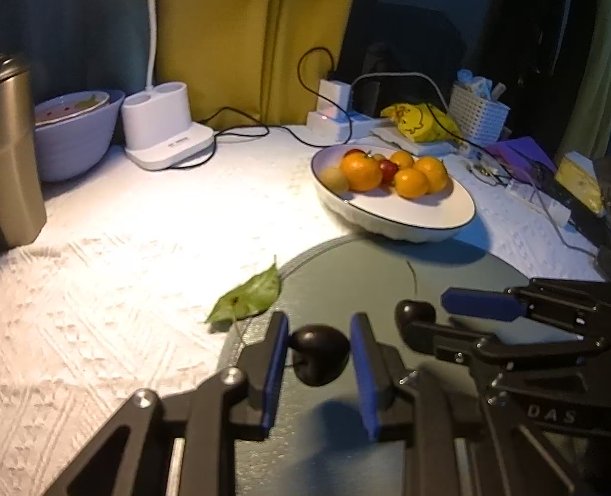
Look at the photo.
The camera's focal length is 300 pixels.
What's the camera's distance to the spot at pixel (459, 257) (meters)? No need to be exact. 0.25 m.
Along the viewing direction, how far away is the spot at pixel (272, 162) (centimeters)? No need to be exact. 34 cm.
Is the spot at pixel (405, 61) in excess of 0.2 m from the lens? Yes.
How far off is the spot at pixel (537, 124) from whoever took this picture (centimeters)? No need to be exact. 76 cm.
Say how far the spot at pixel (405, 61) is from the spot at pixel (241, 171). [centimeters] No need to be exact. 49 cm.
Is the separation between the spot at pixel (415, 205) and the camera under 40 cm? Yes.
